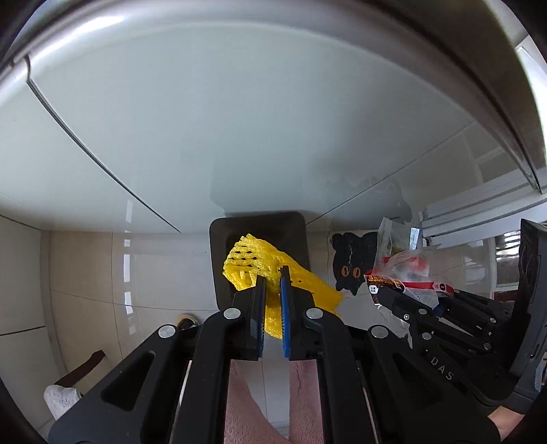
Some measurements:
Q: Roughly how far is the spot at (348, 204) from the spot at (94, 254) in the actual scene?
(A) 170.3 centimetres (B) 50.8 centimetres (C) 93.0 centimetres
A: (C) 93.0 centimetres
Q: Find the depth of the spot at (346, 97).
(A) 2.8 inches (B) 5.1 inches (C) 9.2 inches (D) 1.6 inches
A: (B) 5.1 inches
